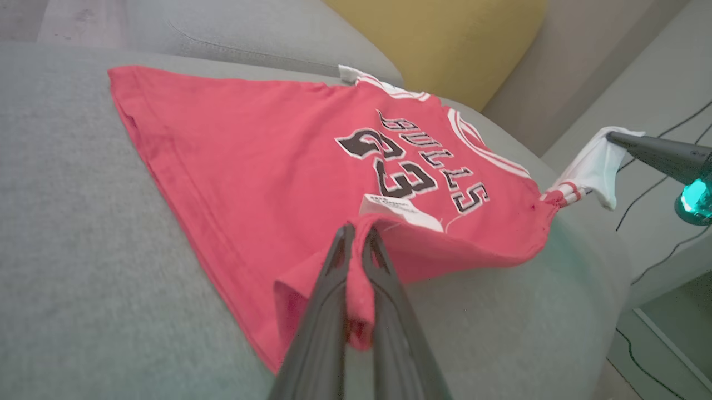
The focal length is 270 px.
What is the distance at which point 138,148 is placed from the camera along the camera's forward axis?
16.5 centimetres

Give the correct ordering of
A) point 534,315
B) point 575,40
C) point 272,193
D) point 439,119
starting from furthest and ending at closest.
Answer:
point 575,40 → point 439,119 → point 534,315 → point 272,193

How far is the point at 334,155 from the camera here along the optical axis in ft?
0.760

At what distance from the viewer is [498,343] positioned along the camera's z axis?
18.6 cm

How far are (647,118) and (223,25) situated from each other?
116.4cm

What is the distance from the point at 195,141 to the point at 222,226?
0.078 m

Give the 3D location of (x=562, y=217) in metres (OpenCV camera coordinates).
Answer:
(0.286, 0.007, 0.373)

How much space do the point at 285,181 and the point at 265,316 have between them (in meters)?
0.095

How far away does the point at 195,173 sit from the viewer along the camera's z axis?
0.167 m

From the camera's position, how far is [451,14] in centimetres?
64.0

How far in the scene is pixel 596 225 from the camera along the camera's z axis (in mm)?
412

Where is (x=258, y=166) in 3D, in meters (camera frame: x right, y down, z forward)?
(-0.069, -0.032, 0.191)

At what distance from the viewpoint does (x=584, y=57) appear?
690 millimetres

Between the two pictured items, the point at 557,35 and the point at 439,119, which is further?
the point at 557,35

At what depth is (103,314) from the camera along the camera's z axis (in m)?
0.107

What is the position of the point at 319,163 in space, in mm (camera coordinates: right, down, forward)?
(-30, -39, 218)

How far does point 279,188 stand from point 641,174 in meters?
1.146

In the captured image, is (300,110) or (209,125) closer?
(209,125)

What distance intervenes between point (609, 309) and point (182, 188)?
1.372 ft

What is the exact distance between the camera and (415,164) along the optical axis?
0.902ft

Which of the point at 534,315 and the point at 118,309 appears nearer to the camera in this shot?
the point at 118,309

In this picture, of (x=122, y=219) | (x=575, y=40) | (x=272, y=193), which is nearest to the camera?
(x=122, y=219)

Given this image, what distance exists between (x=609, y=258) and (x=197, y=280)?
1.567 ft
